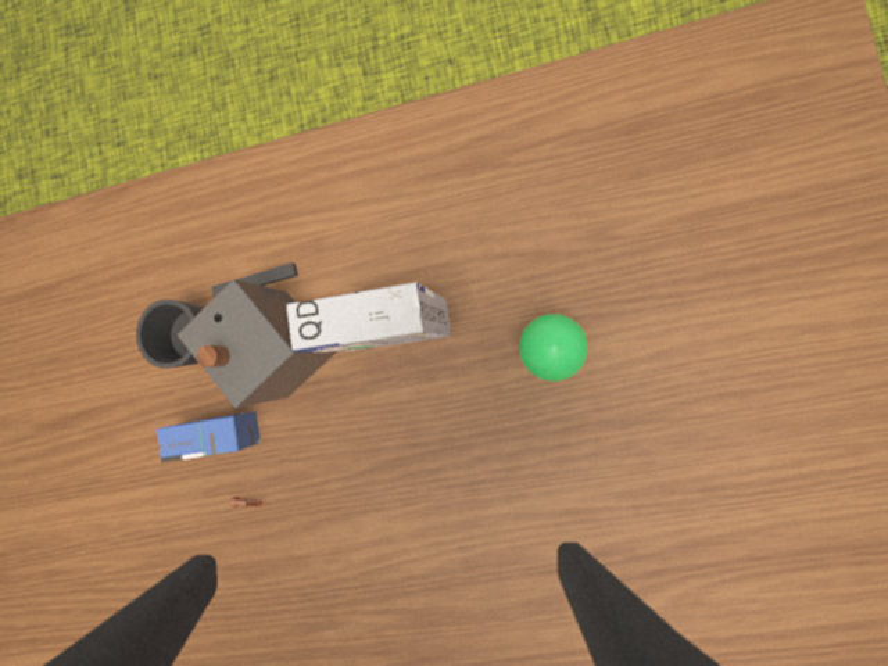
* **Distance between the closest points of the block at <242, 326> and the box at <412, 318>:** 1.2 cm
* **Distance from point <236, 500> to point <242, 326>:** 14.7 cm
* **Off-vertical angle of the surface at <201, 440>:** 90 deg
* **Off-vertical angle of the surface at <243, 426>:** 0 deg
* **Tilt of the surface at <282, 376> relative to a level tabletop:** 90 deg
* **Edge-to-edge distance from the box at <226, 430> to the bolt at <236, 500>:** 3.6 cm
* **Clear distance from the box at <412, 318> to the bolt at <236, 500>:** 13.0 cm
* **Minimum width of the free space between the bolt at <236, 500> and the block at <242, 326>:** 7.7 cm
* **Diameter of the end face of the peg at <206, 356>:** 1.3 cm
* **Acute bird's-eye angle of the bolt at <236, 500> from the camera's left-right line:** 0 deg
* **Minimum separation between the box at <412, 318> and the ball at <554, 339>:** 4.8 cm
